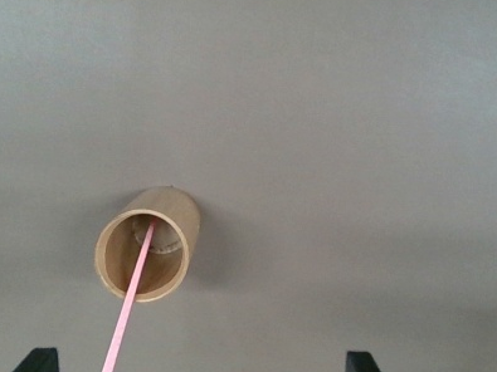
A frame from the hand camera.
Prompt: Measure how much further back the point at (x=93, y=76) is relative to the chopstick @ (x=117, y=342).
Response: 0.130 metres.

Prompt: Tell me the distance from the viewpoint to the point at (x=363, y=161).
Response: 0.524 metres.

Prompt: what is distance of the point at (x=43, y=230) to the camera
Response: 0.531 metres.

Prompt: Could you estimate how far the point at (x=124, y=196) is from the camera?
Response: 0.527 metres.

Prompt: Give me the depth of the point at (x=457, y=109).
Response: 0.517 metres.

